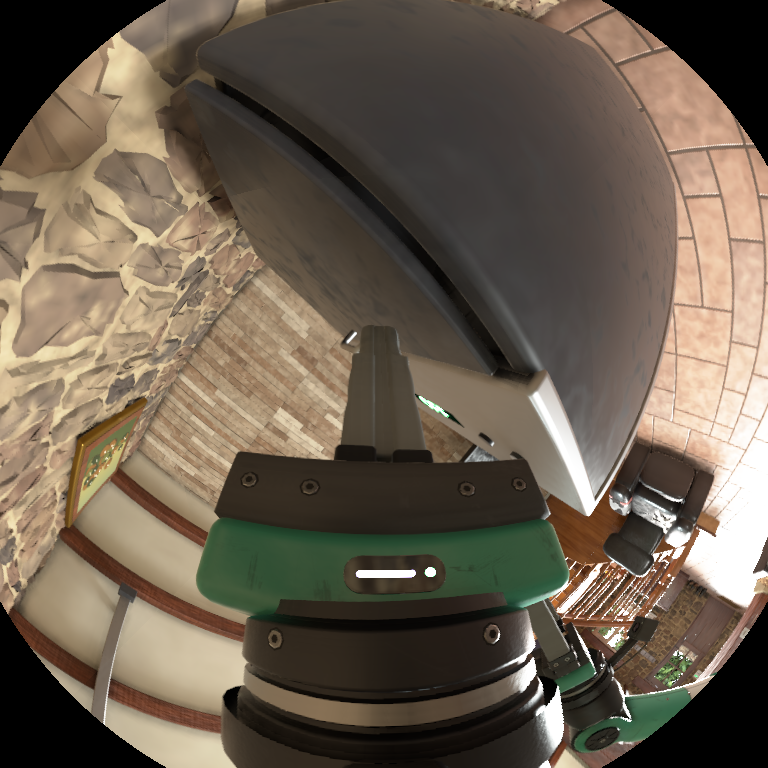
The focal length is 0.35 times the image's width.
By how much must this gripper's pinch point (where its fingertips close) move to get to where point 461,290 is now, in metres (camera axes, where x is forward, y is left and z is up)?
(-0.043, -0.042, 0.017)

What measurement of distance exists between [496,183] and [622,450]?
0.325 m

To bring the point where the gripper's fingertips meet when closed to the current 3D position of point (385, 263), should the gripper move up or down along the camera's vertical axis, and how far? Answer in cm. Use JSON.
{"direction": "up", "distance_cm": 3.4}

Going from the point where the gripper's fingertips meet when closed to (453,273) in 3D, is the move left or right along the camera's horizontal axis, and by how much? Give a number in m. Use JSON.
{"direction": "right", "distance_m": 0.036}

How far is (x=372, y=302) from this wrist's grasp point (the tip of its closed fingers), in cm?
5.4

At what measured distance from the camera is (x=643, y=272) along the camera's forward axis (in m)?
0.177

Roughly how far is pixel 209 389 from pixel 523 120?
1.561 m

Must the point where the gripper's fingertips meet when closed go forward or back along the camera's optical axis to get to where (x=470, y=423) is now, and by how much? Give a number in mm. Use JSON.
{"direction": "forward", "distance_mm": 160}

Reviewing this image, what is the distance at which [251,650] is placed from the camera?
0.079 feet

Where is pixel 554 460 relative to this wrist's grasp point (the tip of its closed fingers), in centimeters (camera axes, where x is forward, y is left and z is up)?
(1.3, -14.1, -9.1)

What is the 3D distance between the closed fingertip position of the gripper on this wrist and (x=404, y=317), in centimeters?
3.0

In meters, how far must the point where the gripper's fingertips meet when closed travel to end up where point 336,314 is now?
0.244

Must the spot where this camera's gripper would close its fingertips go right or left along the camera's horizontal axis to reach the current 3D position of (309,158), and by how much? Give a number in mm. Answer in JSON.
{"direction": "left", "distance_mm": 33}

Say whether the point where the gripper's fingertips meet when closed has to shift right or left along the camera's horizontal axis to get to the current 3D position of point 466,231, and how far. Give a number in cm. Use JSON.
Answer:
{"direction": "right", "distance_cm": 3.9}

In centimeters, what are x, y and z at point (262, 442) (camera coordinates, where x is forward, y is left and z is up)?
(139.7, 69.9, -33.7)

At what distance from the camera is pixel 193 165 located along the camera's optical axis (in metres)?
0.252

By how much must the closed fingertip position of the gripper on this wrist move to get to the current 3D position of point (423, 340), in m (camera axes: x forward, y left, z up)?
(0.029, -0.033, 0.003)

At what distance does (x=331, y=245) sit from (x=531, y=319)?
0.430ft

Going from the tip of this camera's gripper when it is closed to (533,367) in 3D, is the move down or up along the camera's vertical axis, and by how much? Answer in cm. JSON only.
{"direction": "down", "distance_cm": 2.0}

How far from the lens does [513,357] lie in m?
0.137
